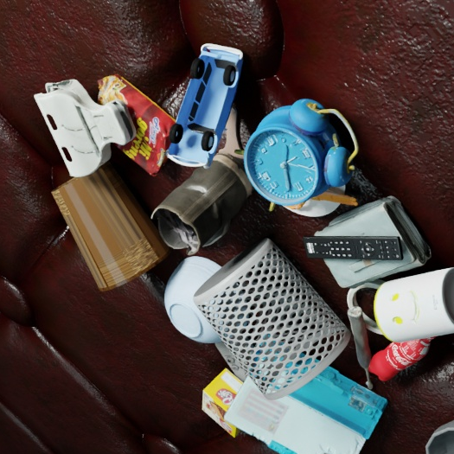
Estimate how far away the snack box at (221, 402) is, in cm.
142.0
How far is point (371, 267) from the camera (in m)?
0.989
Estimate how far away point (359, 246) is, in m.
0.993
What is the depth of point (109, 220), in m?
1.171
